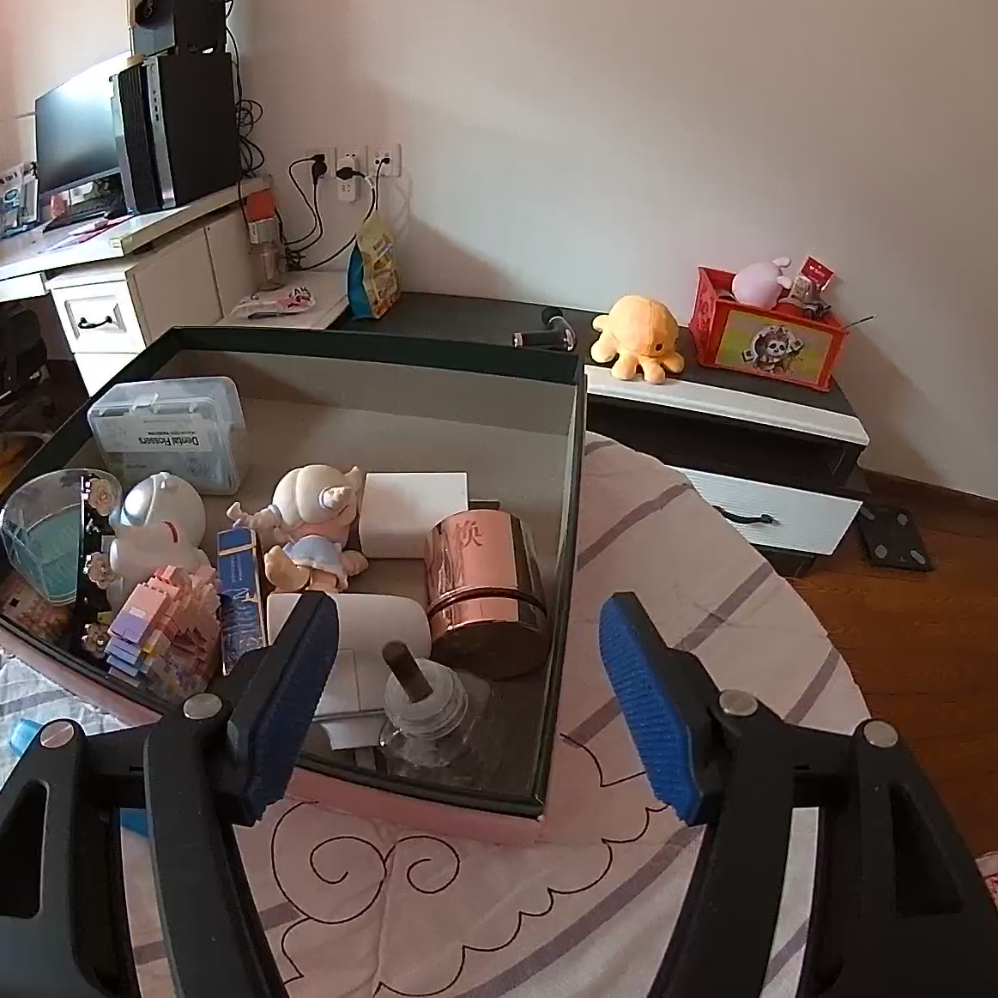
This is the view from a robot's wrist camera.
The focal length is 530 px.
> The copper tin — real length? Answer in centimetres. Write numbers in words.
six centimetres
> Please work out how wide the copper tin is. Answer in centimetres. Write numbers in words.
four centimetres
> how far is it the copper tin at 486,608 to the bottle at 439,732
Answer in centimetres. Write numbers in words.
four centimetres
> The copper tin or the bottle at 439,732: which one is farther away from the camera?
the copper tin
